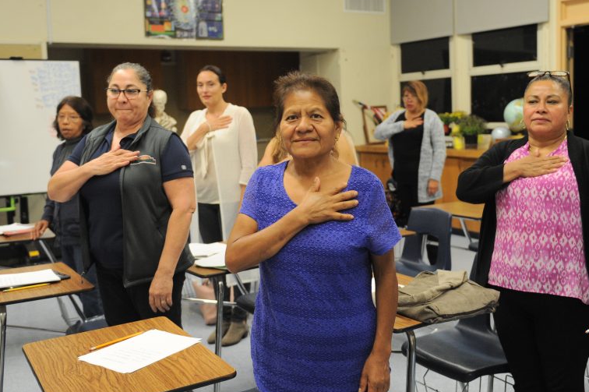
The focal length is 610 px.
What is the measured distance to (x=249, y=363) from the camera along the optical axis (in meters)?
3.46

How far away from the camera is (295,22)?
7229 mm

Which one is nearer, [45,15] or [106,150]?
[106,150]

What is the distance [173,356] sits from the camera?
1736mm

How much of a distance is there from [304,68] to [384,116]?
1.48 meters

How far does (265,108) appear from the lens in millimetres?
9166

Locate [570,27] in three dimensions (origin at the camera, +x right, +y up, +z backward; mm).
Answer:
(2649, 1614, -5790)

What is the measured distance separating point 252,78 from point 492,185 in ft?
23.0

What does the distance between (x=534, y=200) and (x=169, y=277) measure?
4.24 ft

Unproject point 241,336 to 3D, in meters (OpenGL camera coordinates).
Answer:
(-0.32, -0.85, -3.79)

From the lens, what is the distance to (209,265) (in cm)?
288

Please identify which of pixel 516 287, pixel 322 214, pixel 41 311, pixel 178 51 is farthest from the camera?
pixel 178 51

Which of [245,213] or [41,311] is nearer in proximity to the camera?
[245,213]

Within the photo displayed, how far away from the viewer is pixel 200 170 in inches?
152

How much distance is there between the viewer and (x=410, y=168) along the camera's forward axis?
4987 mm

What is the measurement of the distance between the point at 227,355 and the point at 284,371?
2174 millimetres

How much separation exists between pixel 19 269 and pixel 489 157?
2.23m

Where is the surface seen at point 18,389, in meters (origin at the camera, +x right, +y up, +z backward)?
(-1.44, -1.00, -3.26)

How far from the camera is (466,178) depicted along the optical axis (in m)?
2.15

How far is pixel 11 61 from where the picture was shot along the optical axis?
18.0 feet

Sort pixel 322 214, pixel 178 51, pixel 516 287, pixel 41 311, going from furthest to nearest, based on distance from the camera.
pixel 178 51 > pixel 41 311 > pixel 516 287 > pixel 322 214

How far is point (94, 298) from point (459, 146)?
14.3 ft

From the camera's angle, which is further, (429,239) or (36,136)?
(36,136)
